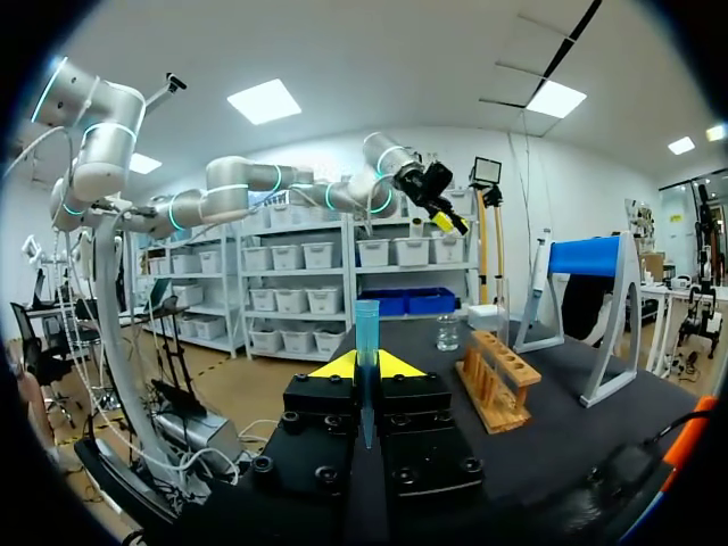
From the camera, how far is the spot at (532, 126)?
214 cm
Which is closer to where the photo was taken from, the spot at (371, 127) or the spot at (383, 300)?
the spot at (383, 300)
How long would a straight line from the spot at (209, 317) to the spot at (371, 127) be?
318 cm
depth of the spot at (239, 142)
253 cm
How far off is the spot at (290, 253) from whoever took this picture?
222 cm
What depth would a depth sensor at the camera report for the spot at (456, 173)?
249 cm
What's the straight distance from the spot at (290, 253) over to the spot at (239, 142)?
179 cm
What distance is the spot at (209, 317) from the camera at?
261 cm
